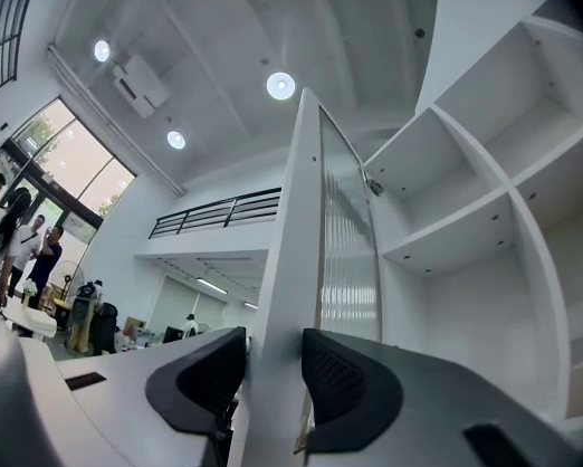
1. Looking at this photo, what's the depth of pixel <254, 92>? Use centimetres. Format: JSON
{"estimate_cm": 354.4}
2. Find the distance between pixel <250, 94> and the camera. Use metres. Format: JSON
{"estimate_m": 3.588}
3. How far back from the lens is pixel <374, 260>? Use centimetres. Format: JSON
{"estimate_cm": 33.8}
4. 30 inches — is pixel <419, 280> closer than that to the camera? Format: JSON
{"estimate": true}
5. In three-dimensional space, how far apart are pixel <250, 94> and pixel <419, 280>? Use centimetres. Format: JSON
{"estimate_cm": 506.5}
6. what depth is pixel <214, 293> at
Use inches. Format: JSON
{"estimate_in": 246.7}
